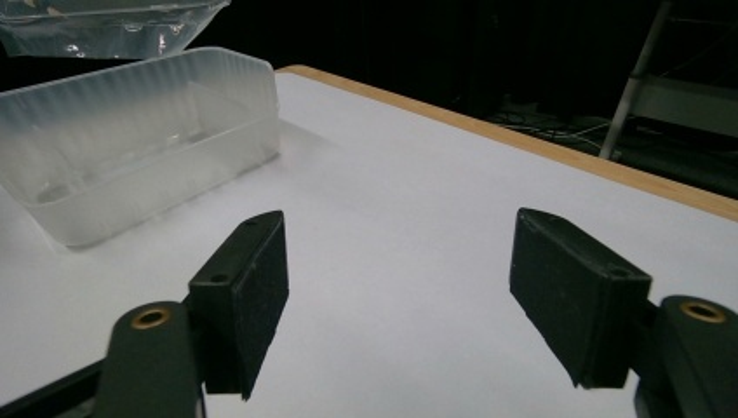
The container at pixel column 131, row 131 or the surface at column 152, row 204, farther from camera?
The container at pixel column 131, row 131, it's more distant.
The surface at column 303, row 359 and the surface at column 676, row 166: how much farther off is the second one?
My estimate is 136.2 cm.
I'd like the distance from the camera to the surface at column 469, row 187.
About 35.7 cm from the camera.
